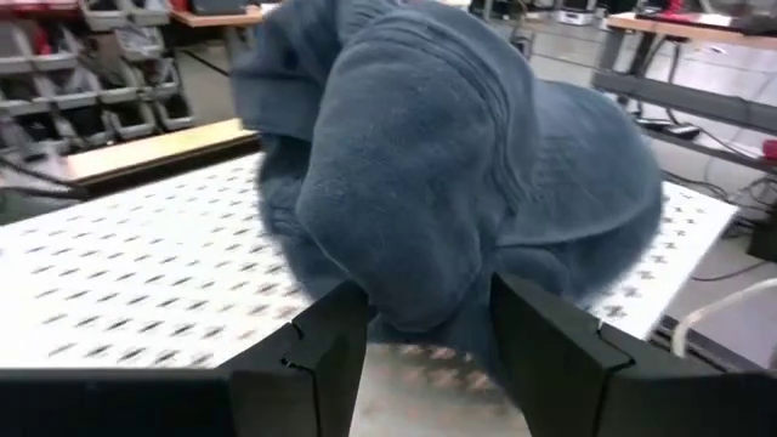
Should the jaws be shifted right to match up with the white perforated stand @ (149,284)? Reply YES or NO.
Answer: NO.
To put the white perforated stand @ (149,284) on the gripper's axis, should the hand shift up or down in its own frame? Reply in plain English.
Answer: Go down.
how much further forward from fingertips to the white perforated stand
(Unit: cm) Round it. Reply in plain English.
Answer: 4 centimetres from the fingertips.
